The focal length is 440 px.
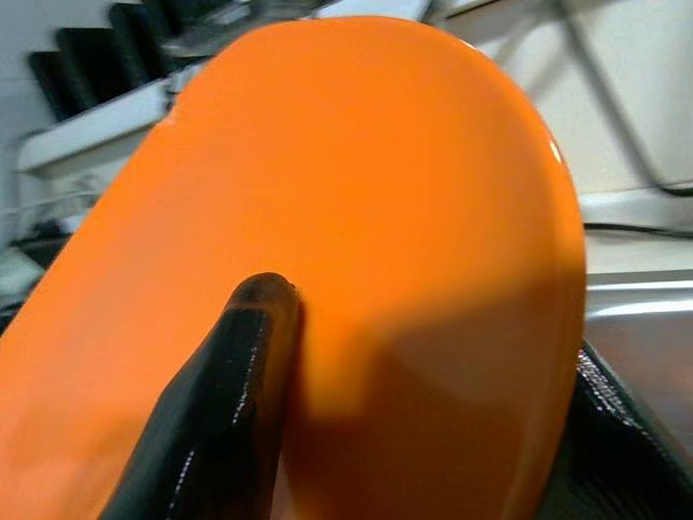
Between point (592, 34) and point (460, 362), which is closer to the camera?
point (460, 362)

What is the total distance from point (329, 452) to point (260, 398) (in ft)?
0.080

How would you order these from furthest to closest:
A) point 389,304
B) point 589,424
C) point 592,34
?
point 592,34 > point 389,304 > point 589,424

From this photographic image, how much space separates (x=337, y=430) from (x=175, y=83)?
18.56 inches

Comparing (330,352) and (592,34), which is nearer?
(330,352)

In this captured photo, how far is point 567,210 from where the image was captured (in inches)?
2.52

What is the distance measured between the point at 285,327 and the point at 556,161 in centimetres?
5.3

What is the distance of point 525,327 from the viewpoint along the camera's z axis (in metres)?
0.065

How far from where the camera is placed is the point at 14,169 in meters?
0.660

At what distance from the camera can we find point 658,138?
12.67 inches

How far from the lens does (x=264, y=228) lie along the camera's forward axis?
121 mm

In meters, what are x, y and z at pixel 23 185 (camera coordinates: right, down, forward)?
(-0.502, -0.109, 0.667)

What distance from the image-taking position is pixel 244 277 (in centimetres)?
11.9

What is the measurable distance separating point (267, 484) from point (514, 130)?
0.234 ft

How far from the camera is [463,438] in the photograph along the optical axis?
67 mm

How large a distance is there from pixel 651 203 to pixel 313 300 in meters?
0.344

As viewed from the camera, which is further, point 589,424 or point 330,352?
point 330,352

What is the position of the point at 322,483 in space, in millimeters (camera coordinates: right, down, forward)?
(-4, 41, 78)

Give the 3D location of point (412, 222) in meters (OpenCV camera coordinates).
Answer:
(0.014, -0.007, 0.092)

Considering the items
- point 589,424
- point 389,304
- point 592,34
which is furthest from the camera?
point 592,34

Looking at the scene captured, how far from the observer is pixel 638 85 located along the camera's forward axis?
31.3 cm

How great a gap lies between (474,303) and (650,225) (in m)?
0.336

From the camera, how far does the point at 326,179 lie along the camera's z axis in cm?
11.3
